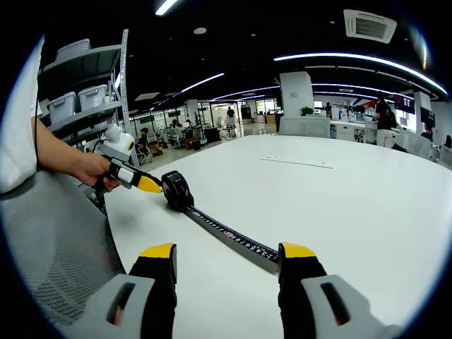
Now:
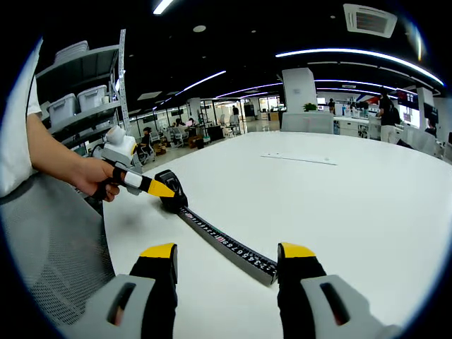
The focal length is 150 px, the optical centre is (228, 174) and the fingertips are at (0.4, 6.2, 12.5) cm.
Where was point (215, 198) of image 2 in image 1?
[219, 198]
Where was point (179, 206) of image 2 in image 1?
[186, 205]
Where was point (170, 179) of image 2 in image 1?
[178, 180]
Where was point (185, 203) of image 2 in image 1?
[191, 203]
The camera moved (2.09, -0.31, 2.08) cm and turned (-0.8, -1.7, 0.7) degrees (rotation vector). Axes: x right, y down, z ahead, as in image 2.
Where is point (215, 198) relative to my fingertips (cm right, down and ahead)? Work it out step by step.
Same point in image 1: (219, 198)
Lens distortion: small
Corrected for the turn = (219, 198) rotated by (0.8, 1.7, -0.7) degrees = (224, 196)
Disparity in x = 224 - 215 = 9 px, too small to triangulate
Estimated depth ≈ 34.1 cm
Right of the camera ≈ -3.1 cm
Down from the camera ≈ 5.5 cm
Offset = (right, down, depth) - fingertips = (-3.1, 5.5, 34.1) - (0.4, 6.2, 12.5) = (-3.5, -0.7, 21.6) cm
Between the fingers? no
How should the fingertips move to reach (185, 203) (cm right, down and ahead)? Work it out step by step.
Same point in image 1: (191, 203)
Lens distortion: too large to triangulate
Estimated depth ≈ 31.6 cm
Right of the camera ≈ -9.5 cm
Down from the camera ≈ 6.4 cm
Offset = (right, down, depth) - fingertips = (-9.5, 6.4, 31.6) - (0.4, 6.2, 12.5) = (-9.9, 0.2, 19.1) cm
Between the fingers? no
